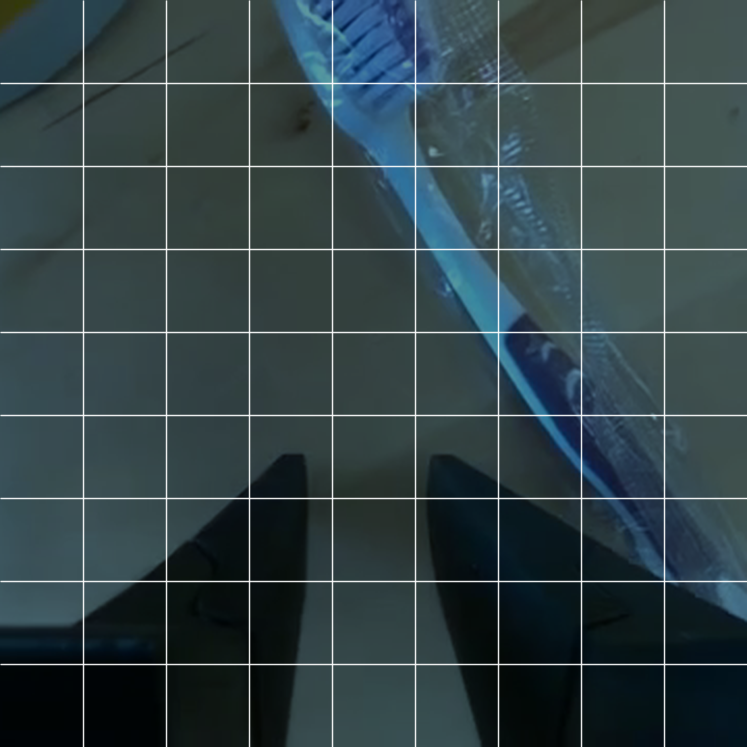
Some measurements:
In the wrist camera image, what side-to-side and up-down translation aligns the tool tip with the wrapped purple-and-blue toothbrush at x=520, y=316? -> right 23mm, up 29mm
